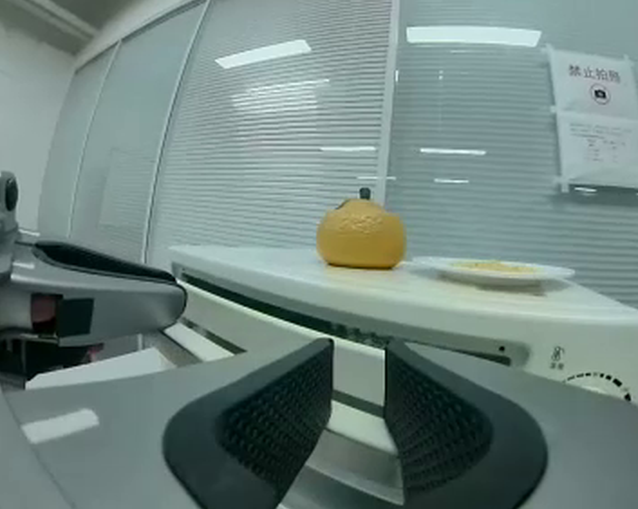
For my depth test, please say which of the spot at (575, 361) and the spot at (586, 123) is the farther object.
spot at (586, 123)
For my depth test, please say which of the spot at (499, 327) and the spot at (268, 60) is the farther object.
spot at (268, 60)
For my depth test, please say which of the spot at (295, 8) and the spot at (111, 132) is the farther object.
spot at (111, 132)
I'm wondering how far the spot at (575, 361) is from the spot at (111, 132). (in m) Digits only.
2.144
